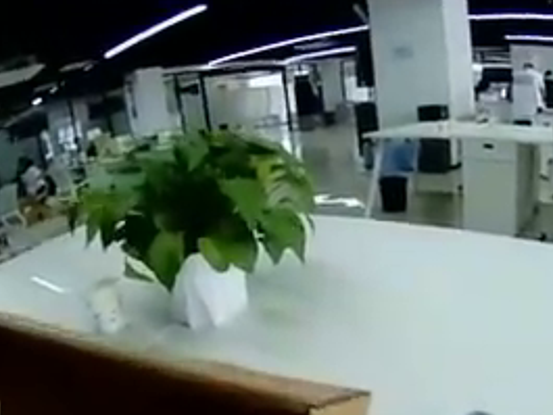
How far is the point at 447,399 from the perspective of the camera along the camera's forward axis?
0.42 metres

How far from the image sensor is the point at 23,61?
16.419 ft

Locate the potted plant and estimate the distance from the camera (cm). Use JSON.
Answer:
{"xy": [195, 220], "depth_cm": 60.7}

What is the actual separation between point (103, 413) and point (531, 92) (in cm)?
583.4

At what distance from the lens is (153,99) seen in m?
6.33

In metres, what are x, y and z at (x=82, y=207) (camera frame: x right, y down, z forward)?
(-0.295, -0.012, 0.628)

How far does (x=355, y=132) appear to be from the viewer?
586.8 cm

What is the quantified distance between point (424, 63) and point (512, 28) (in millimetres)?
1774

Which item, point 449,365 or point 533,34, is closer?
point 449,365

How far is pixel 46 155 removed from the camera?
19.029 feet

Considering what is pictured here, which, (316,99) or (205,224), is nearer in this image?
(205,224)

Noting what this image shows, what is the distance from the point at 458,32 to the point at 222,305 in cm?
556.4

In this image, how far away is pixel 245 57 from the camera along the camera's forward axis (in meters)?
6.27

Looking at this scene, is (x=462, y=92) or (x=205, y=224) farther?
(x=462, y=92)

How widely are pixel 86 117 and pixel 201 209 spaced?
20.607 feet

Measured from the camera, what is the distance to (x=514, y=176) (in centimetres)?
272.6

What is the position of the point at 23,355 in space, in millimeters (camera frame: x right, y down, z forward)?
(-155, 79, 223)

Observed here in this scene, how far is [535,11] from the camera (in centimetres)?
504.4
